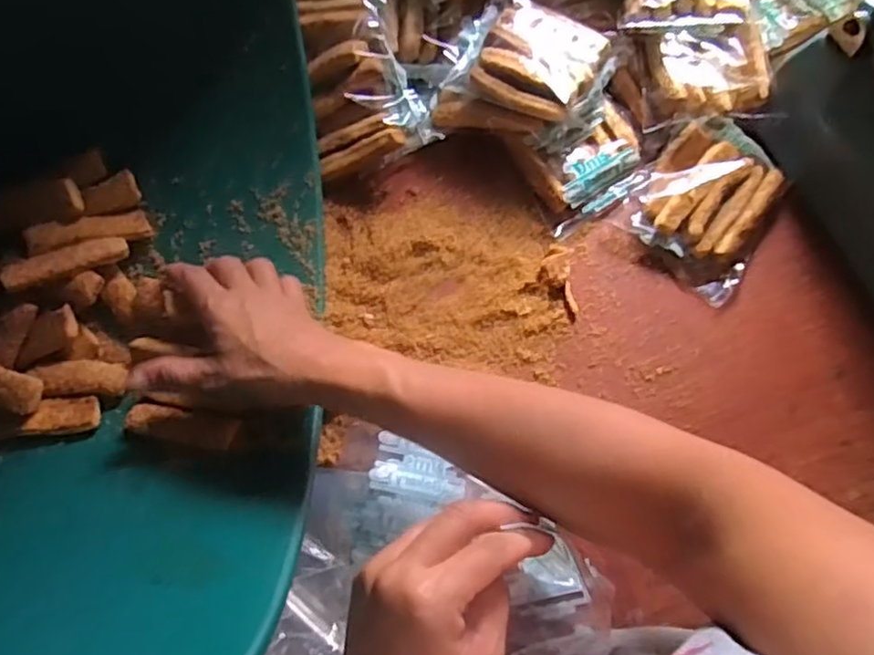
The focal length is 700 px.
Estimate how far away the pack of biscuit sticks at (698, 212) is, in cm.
47.9
